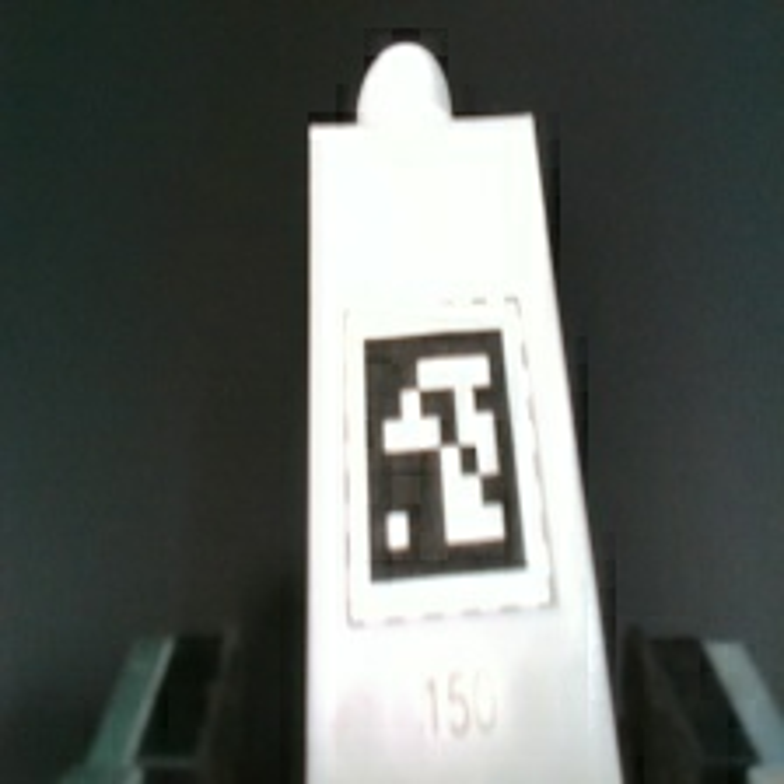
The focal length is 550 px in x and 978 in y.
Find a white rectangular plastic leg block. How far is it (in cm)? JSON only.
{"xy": [456, 635], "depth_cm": 6.7}
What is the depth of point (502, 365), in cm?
7.7
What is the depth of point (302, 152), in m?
0.129
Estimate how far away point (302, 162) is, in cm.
12.9
